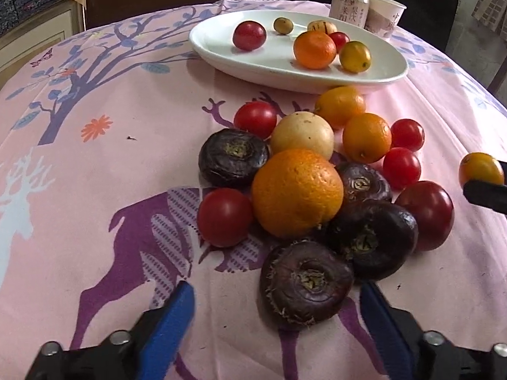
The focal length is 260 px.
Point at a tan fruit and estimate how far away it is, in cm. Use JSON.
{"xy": [302, 129], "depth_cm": 15.1}
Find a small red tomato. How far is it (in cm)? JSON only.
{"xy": [226, 211], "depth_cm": 12.6}
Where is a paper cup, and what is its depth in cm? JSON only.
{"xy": [385, 11], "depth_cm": 31.6}
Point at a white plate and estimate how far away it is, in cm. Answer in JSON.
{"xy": [266, 69], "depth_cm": 18.0}
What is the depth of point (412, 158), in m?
0.163
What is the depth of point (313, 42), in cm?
22.0
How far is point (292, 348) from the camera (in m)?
0.114
